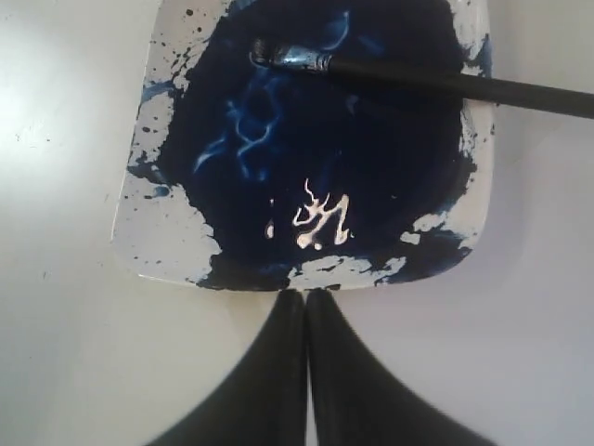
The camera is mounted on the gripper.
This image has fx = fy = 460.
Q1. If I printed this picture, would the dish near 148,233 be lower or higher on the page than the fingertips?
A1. higher

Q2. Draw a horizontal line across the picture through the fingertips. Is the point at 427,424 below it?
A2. yes

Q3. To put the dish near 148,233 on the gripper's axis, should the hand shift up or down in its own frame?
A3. down

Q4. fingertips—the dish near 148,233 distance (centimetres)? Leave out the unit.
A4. 22.0

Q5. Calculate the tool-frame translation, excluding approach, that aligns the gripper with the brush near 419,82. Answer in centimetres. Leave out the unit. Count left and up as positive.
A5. [-7.0, 4.7]

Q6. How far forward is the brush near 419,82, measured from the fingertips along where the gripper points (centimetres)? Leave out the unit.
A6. 16.6

